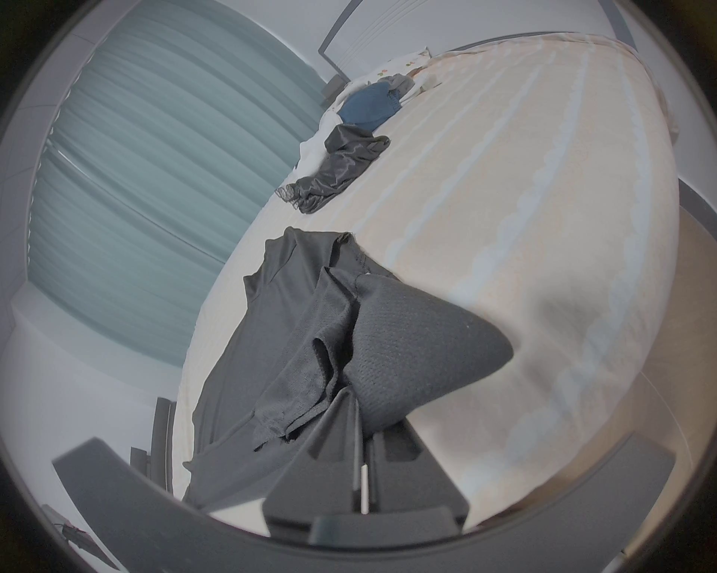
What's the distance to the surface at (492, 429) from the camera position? 6.7 centimeters
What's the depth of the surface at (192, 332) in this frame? 162.5 centimeters
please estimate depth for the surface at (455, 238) 13.0 centimeters
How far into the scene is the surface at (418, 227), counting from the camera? 16.1 centimeters
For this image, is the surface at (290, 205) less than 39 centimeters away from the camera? No
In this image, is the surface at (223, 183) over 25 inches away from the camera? Yes
